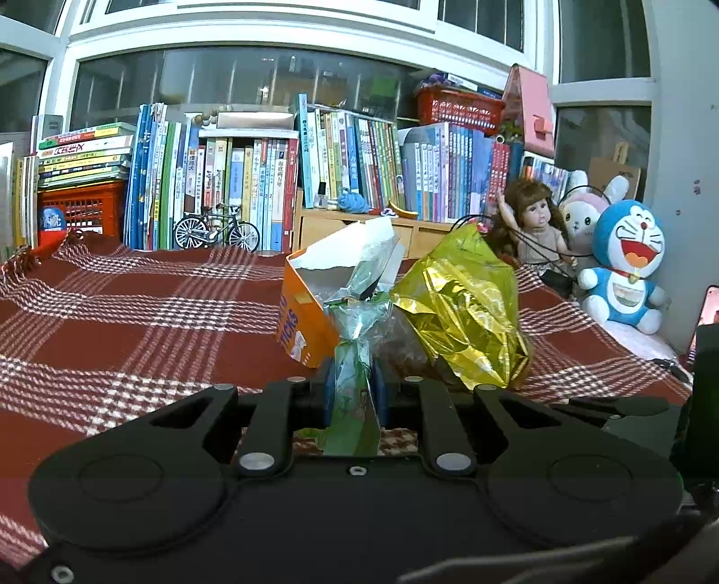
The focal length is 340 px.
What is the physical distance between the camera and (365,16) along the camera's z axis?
0.652 m

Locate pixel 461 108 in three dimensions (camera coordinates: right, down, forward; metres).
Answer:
(0.246, -0.414, 0.692)

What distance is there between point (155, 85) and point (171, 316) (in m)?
0.803

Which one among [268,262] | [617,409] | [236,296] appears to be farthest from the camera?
[268,262]

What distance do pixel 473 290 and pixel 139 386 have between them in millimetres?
291

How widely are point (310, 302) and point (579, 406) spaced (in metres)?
0.216

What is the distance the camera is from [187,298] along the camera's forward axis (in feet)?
1.255

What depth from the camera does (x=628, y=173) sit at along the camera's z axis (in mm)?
560

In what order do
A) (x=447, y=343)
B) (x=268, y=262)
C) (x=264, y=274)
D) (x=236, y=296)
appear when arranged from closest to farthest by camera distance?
(x=447, y=343)
(x=236, y=296)
(x=264, y=274)
(x=268, y=262)

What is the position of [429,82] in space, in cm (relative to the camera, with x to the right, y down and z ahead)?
(16.9, -47.0, 67.3)

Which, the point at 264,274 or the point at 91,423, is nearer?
the point at 91,423

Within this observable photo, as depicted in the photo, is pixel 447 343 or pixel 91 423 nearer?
pixel 91 423

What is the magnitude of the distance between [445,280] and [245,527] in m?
0.252

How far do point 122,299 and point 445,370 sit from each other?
37.7 cm

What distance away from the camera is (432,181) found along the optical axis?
70.0 centimetres

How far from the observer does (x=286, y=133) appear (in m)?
0.606

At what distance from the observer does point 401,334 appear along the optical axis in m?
0.266

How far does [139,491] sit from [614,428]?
0.219m

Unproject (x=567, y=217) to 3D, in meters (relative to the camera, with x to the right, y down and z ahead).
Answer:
(0.485, -0.153, 0.656)

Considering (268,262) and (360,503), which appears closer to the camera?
(360,503)

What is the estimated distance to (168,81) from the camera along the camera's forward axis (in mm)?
713

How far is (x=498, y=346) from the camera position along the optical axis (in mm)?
262

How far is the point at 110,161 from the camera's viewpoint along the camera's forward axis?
492mm
